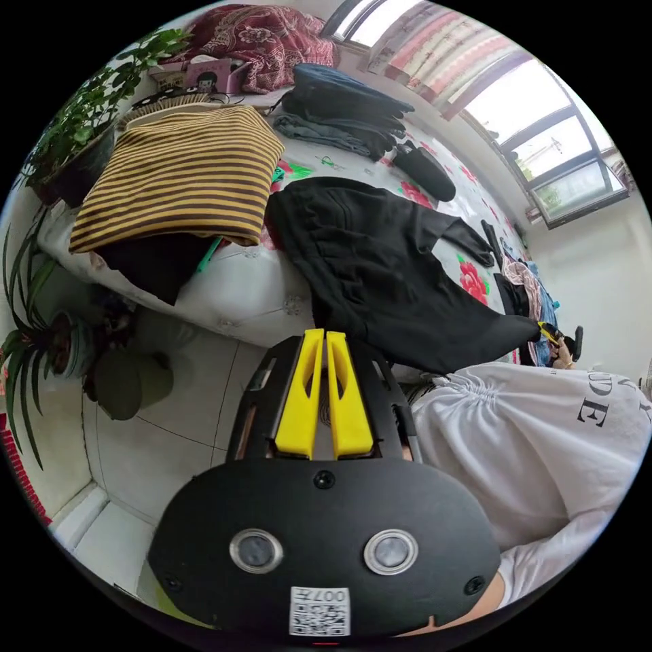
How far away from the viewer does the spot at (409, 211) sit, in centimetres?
About 44.5 centimetres.
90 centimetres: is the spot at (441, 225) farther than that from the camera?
Nope.
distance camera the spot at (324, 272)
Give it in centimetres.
About 30.6 centimetres.
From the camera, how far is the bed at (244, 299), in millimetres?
About 275 millimetres.
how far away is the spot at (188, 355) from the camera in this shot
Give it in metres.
About 0.873 metres.
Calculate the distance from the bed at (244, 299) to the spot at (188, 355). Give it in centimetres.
About 89.0 centimetres.
